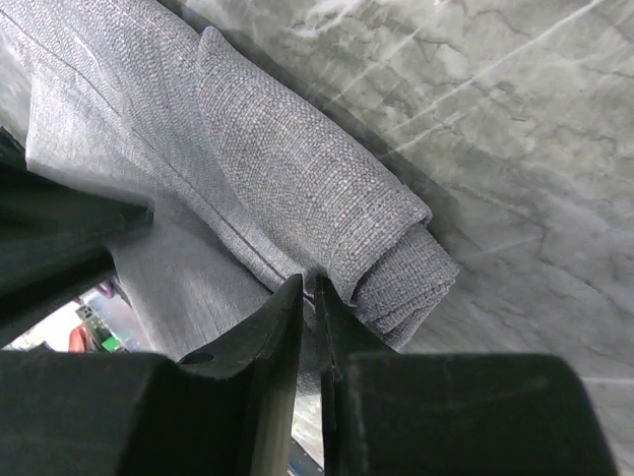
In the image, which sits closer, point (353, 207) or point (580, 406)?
point (580, 406)

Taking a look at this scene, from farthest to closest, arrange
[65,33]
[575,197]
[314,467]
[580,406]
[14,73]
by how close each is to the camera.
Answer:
[314,467] > [14,73] > [65,33] > [575,197] > [580,406]

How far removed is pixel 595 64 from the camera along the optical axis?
0.209 ft

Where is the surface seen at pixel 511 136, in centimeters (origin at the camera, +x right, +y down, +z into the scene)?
(3.9, -2.0, 7.9)

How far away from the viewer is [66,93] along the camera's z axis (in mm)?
207

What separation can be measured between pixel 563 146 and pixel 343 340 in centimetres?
5.8

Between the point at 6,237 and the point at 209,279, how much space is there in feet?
0.244

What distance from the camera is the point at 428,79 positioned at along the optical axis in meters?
0.084

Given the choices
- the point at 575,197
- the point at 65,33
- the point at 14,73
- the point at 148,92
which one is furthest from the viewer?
the point at 14,73

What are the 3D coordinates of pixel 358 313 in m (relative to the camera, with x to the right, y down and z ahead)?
(0.011, 0.021, 0.110)

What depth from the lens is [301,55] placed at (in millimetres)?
102

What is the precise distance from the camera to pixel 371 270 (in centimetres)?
10.3

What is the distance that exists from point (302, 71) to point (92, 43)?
0.321 ft

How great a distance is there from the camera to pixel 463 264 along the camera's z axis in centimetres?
10.6

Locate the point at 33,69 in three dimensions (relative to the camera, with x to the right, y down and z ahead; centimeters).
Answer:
(-16.0, -9.5, 22.5)

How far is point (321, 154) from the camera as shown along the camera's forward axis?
102 mm

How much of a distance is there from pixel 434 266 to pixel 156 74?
0.352 ft

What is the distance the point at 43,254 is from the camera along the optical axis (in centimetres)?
13.1

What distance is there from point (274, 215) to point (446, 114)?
0.055 meters

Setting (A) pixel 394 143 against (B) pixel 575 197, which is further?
(A) pixel 394 143

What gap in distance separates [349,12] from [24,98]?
29.4 cm

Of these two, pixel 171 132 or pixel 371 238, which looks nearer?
pixel 371 238

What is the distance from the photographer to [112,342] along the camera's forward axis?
2.847 feet
